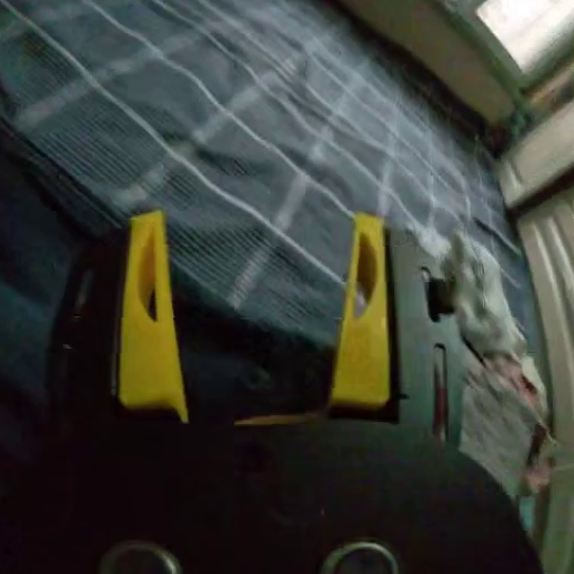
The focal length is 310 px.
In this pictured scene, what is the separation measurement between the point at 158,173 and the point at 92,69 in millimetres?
287

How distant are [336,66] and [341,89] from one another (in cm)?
18.2

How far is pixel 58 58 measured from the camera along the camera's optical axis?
0.41 metres

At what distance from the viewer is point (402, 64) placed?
161.9 centimetres

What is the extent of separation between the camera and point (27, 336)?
30.2 centimetres

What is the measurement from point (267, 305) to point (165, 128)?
391 millimetres

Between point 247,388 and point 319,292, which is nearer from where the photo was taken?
point 247,388

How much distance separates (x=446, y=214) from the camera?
1084mm

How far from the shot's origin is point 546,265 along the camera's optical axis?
1.22 metres

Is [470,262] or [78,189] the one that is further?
[470,262]

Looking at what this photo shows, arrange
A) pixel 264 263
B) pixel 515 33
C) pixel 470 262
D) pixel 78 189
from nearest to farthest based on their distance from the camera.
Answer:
pixel 78 189 < pixel 264 263 < pixel 470 262 < pixel 515 33

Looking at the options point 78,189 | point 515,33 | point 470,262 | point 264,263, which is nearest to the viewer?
point 78,189

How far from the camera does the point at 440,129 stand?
4.865 feet

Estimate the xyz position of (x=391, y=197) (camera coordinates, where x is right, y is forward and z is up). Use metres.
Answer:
(0.323, 0.899, 0.265)

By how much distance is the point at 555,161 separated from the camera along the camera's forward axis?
125.7 cm

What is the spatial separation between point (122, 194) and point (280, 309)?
32.6 cm

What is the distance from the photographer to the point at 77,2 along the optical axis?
17.51 inches

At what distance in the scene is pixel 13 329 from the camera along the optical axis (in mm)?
293

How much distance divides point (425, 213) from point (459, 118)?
141.6 cm

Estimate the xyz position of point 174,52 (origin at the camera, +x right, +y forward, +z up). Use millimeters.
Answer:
(-278, 591, 561)

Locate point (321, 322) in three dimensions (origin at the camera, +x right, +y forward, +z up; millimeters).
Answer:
(64, 588, -67)

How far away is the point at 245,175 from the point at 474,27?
2.16m

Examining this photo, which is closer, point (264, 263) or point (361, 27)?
point (264, 263)
